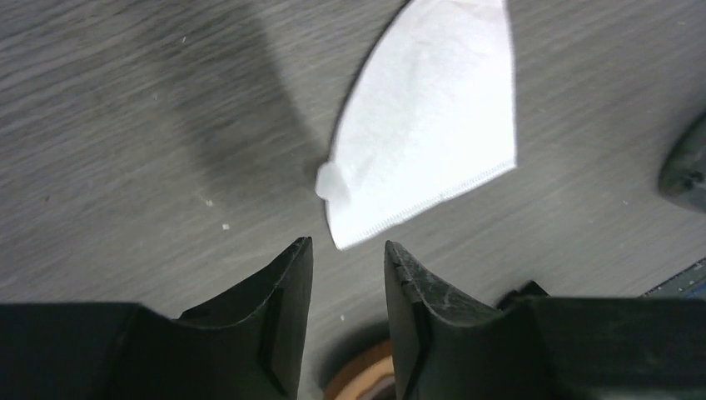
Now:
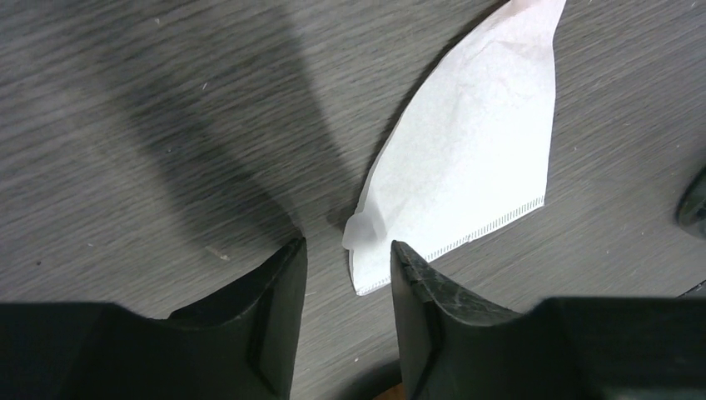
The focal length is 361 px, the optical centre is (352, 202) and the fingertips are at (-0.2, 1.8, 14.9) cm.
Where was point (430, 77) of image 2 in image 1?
[387, 34]
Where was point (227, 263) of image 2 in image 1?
[213, 209]
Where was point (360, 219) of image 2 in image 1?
[334, 171]
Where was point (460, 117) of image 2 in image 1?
[420, 73]
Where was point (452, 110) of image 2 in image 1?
[411, 66]
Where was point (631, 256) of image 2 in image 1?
[617, 226]
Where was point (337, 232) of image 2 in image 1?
[313, 183]
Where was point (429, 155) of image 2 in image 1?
[393, 109]
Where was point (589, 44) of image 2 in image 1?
[542, 7]
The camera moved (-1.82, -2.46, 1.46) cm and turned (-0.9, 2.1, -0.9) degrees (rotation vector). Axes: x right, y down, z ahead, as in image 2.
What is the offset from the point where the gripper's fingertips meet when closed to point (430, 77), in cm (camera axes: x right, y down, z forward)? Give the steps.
Same point in image 1: (387, 34)
Lens distortion: small
Corrected for the turn = (387, 34) rotated by (0.9, -2.1, 0.9) degrees = (377, 28)
Disparity in x = 377 - 430 = -53 px
Pixels from centre = 377 - 352 = 25 px
Depth = (focal length * move right - pixels from centre * move ahead) / disparity = (361 * (-1.82) - 25 * 1.46) / (-53) = (-657.02 - 36.5) / (-53) = -693.52 / (-53) = 13.1 cm
Right of the camera = (x - centre x) * depth / focal length = (430 - 352) * 13.1 / 361 = 2.8 cm
Down from the camera = (y - centre y) * depth / focal length = (77 - 202) * 13.1 / 361 = -4.5 cm
Offset = (right, down, depth) - fingertips = (2.8, -4.5, 13.1) - (-0.2, 1.8, 14.9) = (3.0, -6.3, -1.8) cm
Between the fingers? no
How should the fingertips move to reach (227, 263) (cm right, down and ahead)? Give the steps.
Same point in image 1: (213, 209)
Lens distortion: small
Corrected for the turn = (213, 209) rotated by (0.9, -2.1, 0.9) degrees = (198, 201)
Disparity in y = 201 - 263 = -62 px
Pixels from centre = 201 - 202 = -1 px
Depth = (focal length * move down - pixels from centre * move ahead) / disparity = (361 * (-2.46) - (-1) * 1.46) / (-62) = (-888.06 - (-1.46)) / (-62) = -886.6 / (-62) = 14.3 cm
Right of the camera = (x - centre x) * depth / focal length = (227 - 352) * 14.3 / 361 = -5.0 cm
Down from the camera = (y - centre y) * depth / focal length = (263 - 202) * 14.3 / 361 = 2.4 cm
Offset = (right, down, depth) - fingertips = (-5.0, 2.4, 14.3) - (-0.2, 1.8, 14.9) = (-4.8, 0.6, -0.6) cm
Between the fingers? maybe
